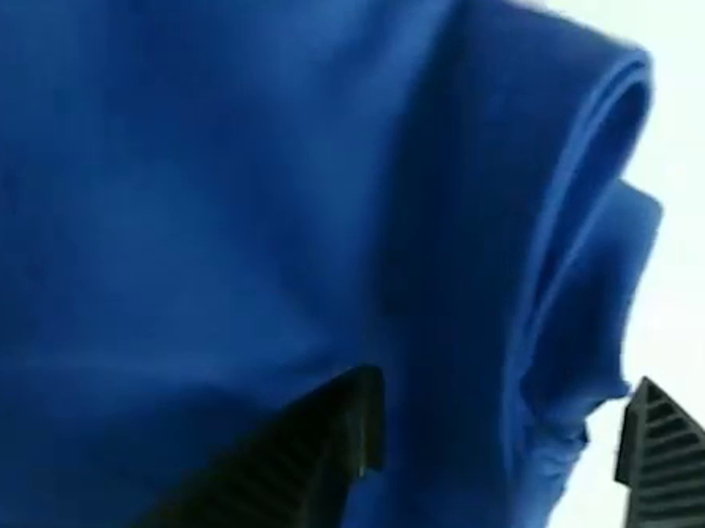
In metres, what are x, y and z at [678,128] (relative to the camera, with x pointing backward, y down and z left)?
(-0.142, -0.028, -0.067)

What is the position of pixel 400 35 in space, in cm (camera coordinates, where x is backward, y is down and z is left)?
(-13.4, -4.2, -0.9)

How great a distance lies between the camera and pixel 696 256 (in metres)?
0.147

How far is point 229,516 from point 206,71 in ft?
0.264

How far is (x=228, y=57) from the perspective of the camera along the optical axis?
135 millimetres

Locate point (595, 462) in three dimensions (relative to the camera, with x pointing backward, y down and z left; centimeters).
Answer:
(-15.8, 4.6, -5.6)

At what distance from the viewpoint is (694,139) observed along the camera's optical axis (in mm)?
142

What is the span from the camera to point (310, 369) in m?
0.148

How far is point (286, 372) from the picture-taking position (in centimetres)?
14.8

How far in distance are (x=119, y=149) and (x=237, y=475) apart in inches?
2.67

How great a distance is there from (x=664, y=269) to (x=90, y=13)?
123 millimetres

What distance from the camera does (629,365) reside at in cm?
15.2

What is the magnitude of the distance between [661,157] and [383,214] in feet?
0.194

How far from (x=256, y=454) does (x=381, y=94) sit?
70 mm

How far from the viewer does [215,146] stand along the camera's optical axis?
13.8 centimetres

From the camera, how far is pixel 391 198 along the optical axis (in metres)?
0.140

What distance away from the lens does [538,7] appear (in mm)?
140
